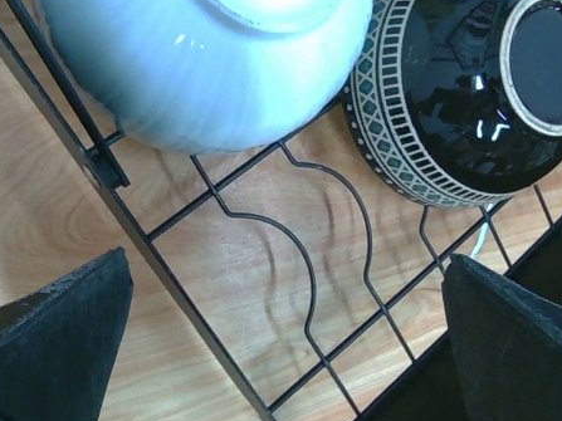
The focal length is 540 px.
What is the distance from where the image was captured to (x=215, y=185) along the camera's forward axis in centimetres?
22.8

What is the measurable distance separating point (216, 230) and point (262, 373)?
70 mm

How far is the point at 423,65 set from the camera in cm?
19.5

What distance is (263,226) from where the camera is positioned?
24.6 centimetres

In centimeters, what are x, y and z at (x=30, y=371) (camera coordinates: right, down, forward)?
(-4.2, 2.7, 9.2)

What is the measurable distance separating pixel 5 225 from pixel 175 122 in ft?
0.285

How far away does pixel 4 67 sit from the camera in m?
0.201

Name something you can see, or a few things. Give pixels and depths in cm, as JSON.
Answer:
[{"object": "black patterned bowl", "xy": [478, 68], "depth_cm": 18.7}, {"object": "white bowl", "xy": [203, 5], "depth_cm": 14.1}]

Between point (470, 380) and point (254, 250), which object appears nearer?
point (470, 380)

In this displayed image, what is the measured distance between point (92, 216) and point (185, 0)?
0.108 metres

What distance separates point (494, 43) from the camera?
0.183 m

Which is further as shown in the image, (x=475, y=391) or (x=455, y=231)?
(x=455, y=231)

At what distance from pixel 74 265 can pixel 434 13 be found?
0.168 m

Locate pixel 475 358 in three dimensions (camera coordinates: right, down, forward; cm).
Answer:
(4.4, 3.3, 12.2)

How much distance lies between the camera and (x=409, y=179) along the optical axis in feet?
0.730

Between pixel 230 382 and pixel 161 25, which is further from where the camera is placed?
pixel 230 382

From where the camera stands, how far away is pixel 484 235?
10.82 inches

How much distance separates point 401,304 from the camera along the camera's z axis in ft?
0.908
